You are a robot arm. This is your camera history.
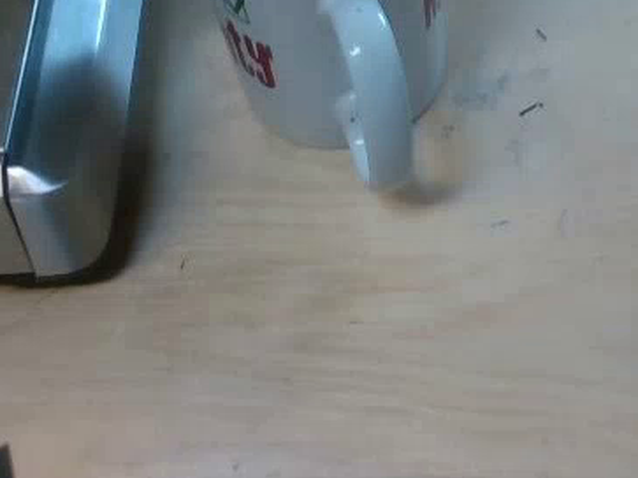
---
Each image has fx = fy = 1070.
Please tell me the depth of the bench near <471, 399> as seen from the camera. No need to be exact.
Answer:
about 35 centimeters
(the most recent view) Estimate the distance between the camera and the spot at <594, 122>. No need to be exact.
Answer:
about 40 centimeters
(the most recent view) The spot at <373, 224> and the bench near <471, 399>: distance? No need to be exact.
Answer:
about 8 centimeters
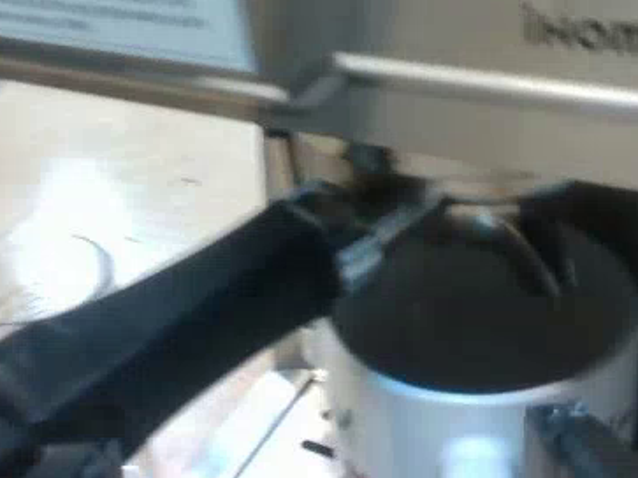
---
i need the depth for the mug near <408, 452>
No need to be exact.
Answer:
about 25 centimeters
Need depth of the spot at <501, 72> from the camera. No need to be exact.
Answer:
about 17 centimeters
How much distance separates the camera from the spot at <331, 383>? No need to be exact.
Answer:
about 27 centimeters
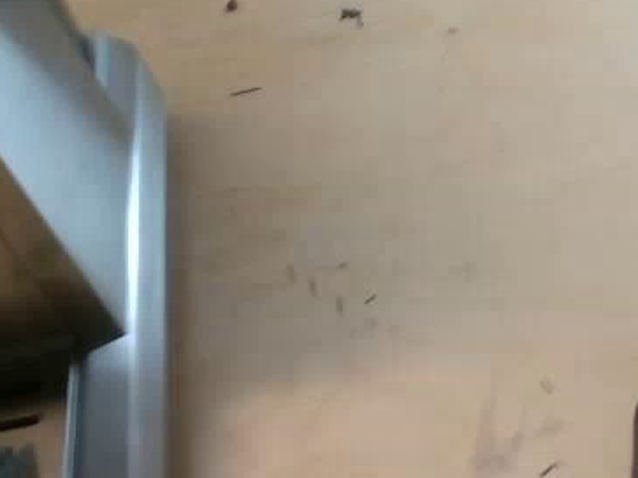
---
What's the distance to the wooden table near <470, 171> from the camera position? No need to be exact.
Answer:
about 52 centimeters
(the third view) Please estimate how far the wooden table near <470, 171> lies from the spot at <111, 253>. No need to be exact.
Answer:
about 18 centimeters
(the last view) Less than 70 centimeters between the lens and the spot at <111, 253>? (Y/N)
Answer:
Y
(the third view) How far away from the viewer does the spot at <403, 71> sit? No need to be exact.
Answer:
about 57 centimeters
